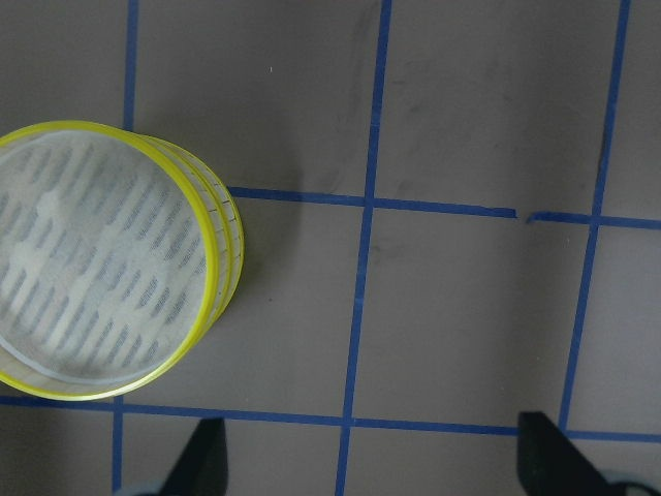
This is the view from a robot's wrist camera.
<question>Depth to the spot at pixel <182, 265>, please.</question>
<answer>Roughly 401 millimeters</answer>
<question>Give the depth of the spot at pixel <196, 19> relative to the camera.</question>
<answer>Roughly 457 millimeters</answer>
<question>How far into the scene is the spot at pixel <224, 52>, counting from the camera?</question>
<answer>Roughly 462 millimeters</answer>
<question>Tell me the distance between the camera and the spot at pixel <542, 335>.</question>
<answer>Roughly 508 millimeters</answer>
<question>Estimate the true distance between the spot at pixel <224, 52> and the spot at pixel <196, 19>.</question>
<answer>Roughly 40 millimeters</answer>
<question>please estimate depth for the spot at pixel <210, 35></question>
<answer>Roughly 459 millimeters</answer>
